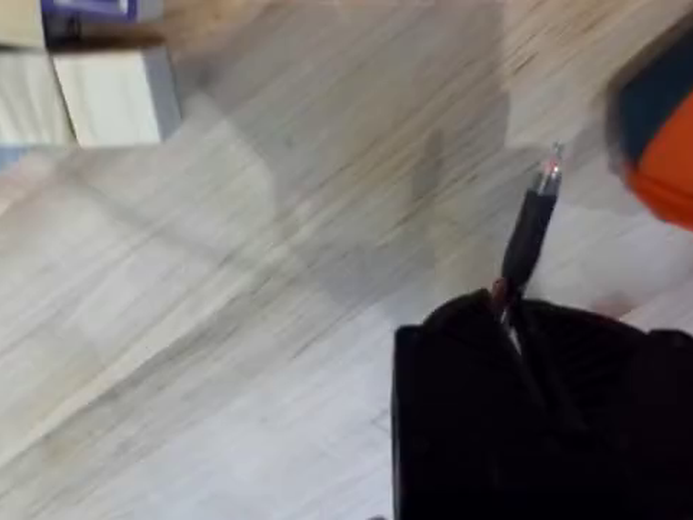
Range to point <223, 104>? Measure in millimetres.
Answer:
Roughly 218 mm.
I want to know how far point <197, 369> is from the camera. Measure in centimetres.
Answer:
28.1 cm from the camera.
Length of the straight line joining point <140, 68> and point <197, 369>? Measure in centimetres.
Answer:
Around 15.6 cm, point to point.
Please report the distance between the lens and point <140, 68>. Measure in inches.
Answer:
The camera is 7.2 in from point <140, 68>.
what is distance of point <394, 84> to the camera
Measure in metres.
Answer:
Point <394, 84> sits about 0.216 m away.
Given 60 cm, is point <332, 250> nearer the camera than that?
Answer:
Yep.
